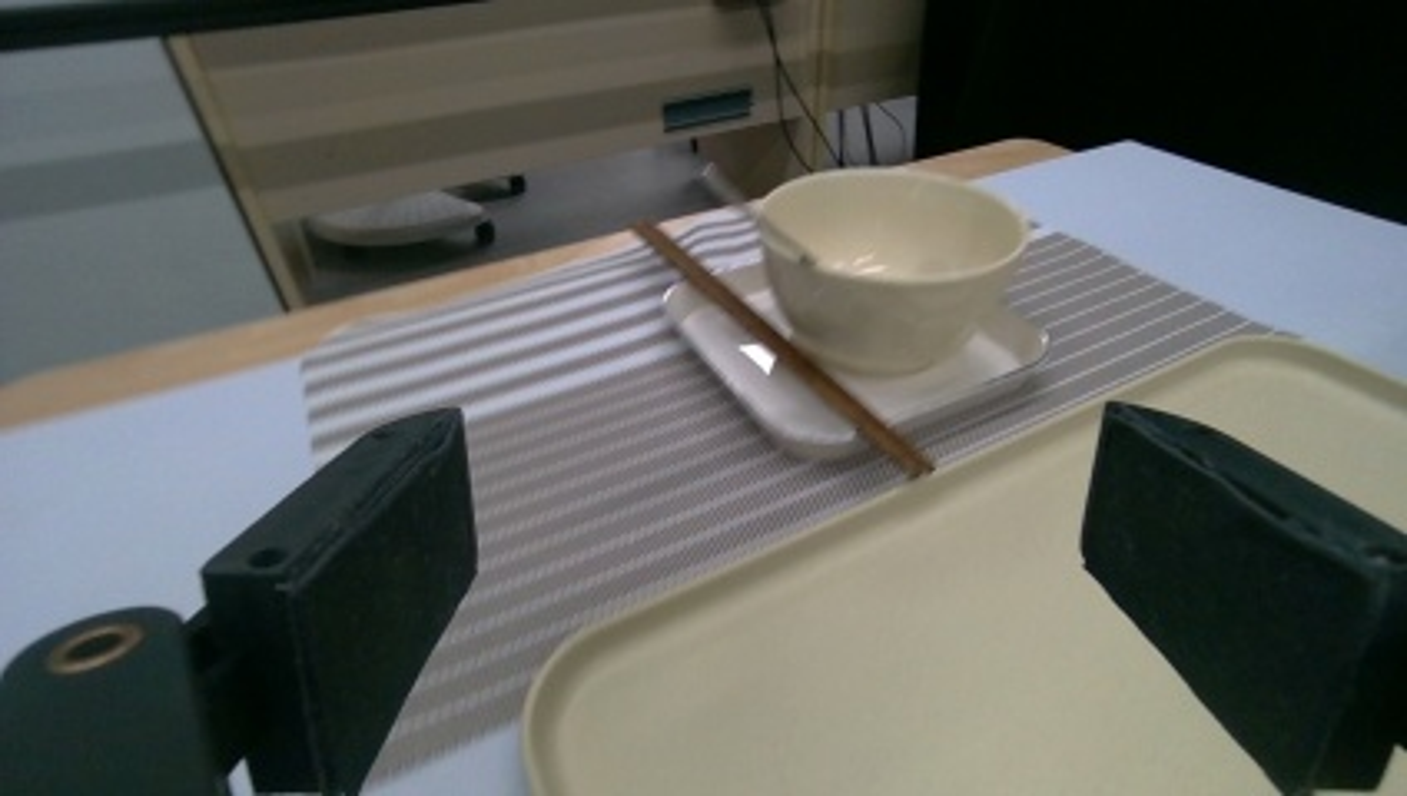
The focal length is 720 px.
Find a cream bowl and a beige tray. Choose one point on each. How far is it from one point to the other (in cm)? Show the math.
Cream bowl: at (910, 240), depth ≈ 37.5 cm
Beige tray: at (907, 658), depth ≈ 22.3 cm
Offset across the image ≈ 16.9 cm
Depth offset = 37.5 − 22.3 = 15.2 cm
Straight-line distance = √(offset across the image² + depth offset²) = √(16.9² + 15.2²) = 22.7 cm
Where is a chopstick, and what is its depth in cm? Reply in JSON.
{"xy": [834, 393], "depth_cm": 29.8}
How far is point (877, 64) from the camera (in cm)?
165.2
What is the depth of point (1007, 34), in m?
1.320
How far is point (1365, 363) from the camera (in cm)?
31.7
